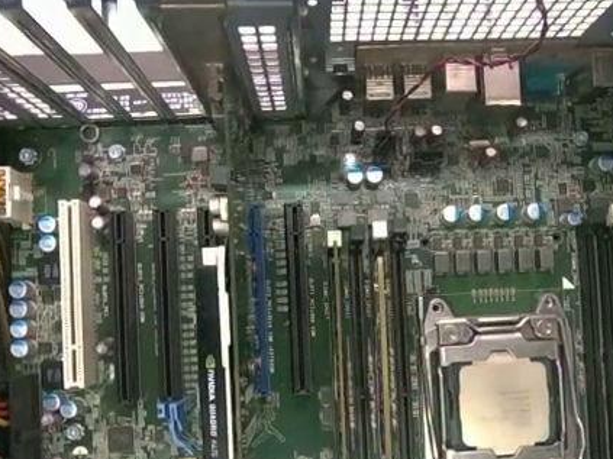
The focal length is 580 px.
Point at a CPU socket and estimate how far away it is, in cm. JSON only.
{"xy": [502, 417], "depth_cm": 27.4}
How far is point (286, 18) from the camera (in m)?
0.18
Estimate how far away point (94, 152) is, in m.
0.28
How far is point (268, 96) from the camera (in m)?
0.25
